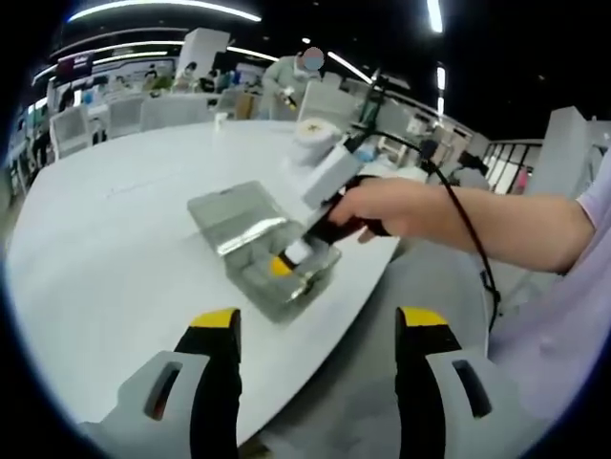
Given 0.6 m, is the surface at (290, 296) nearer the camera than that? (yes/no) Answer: Yes
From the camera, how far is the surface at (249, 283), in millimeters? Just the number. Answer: 299
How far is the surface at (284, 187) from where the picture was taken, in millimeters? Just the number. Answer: 584
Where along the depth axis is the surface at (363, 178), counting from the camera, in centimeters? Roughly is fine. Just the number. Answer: 20
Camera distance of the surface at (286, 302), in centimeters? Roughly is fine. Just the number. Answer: 29
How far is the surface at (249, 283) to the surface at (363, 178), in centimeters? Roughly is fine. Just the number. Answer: 23
